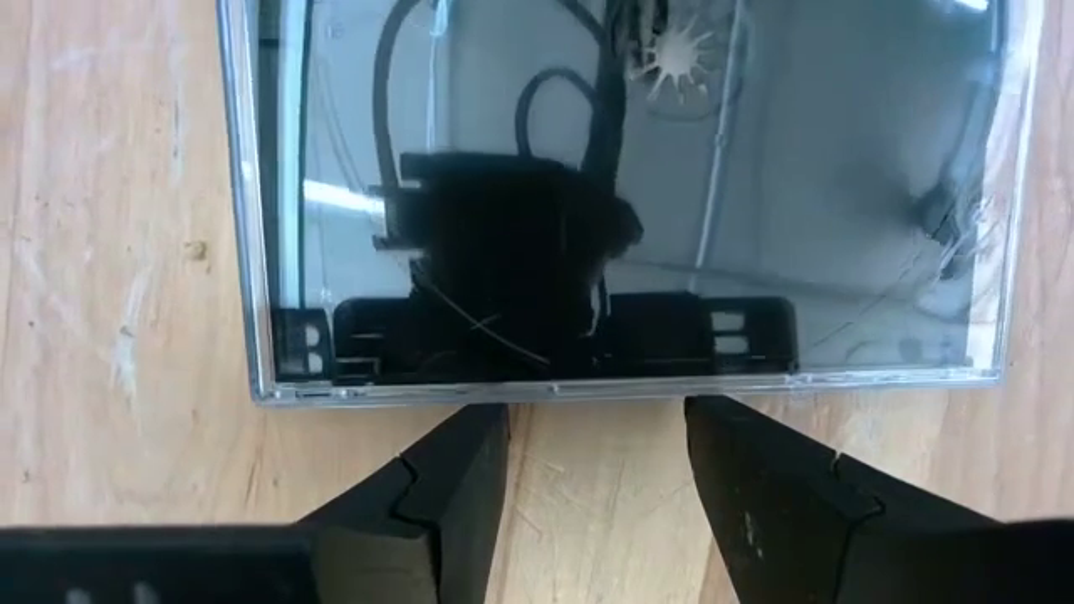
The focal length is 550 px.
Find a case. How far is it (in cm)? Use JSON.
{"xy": [591, 198], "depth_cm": 8.9}
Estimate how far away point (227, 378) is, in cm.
9.4
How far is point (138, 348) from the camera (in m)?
0.093
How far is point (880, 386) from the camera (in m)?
0.097
